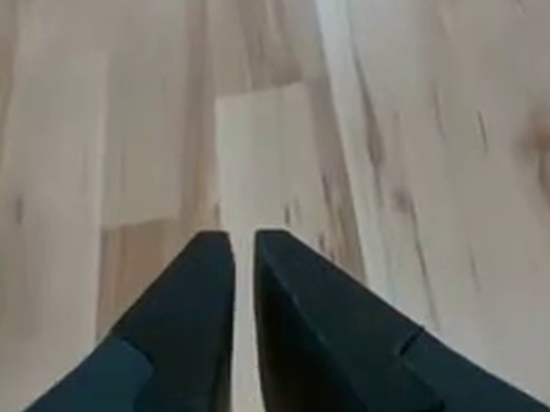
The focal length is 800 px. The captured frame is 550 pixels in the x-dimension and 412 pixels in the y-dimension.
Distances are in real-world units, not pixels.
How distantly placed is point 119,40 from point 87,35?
0.017 metres

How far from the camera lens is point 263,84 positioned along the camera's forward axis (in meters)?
0.300

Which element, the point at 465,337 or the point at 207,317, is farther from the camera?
the point at 465,337

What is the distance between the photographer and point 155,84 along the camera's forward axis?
1.019 ft

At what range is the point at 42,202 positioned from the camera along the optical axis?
11.40 inches

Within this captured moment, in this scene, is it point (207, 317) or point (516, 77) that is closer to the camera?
point (207, 317)

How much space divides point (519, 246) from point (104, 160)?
0.147 metres

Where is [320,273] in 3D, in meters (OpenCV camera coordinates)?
(0.005, 0.007, 0.092)

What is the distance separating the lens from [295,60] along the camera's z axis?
0.996 feet

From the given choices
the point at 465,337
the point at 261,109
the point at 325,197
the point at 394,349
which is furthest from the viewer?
the point at 261,109

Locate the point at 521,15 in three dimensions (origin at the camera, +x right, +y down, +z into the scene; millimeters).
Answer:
(88, -69, 294)

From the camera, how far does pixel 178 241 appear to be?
0.270 metres

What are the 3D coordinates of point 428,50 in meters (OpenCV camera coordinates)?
(0.055, -0.057, 0.293)

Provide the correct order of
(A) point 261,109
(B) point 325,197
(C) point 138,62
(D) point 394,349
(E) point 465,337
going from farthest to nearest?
(C) point 138,62, (A) point 261,109, (B) point 325,197, (E) point 465,337, (D) point 394,349

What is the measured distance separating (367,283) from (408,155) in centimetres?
4.8

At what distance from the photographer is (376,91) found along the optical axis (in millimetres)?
288

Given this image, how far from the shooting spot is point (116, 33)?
0.331 metres

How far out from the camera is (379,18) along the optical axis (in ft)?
1.008

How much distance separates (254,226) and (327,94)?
5.9cm

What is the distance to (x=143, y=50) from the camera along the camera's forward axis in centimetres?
32.2

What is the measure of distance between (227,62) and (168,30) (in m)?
0.035

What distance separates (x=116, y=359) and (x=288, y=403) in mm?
26
